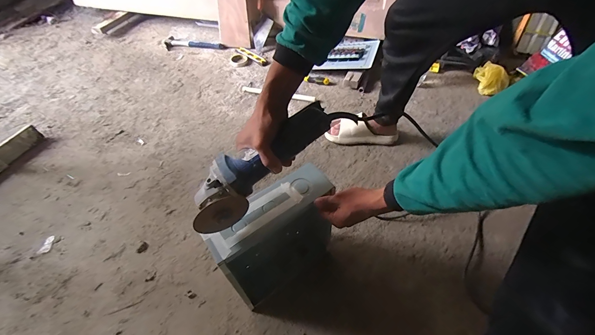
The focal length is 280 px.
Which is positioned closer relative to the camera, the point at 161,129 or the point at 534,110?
the point at 534,110

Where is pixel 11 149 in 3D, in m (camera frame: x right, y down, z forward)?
(-1.004, -0.063, 0.973)

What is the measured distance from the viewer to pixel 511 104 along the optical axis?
262mm

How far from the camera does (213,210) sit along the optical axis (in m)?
0.40

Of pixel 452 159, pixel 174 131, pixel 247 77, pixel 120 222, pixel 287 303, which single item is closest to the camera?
pixel 452 159

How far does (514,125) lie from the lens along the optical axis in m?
0.25

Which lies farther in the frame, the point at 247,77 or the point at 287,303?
the point at 247,77

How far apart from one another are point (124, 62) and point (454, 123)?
1.57m

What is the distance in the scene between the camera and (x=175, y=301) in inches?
26.85

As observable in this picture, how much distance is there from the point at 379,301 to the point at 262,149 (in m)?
0.52

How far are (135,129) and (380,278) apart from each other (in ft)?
3.38

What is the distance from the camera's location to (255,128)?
420 millimetres

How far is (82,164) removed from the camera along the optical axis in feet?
3.23

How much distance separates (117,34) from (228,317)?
1727mm

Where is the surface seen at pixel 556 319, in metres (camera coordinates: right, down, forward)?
(0.356, 0.208, 0.380)

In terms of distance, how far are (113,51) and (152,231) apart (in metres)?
1.22

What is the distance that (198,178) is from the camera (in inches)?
36.68

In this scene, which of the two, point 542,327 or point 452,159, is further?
point 542,327

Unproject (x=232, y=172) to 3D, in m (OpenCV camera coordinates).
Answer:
(-0.100, 0.007, 0.422)

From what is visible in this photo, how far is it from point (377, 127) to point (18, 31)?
2.26 m

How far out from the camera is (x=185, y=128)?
1088mm

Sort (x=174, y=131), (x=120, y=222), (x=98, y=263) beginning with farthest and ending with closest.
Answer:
(x=174, y=131)
(x=120, y=222)
(x=98, y=263)

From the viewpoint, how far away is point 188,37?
1.57 m
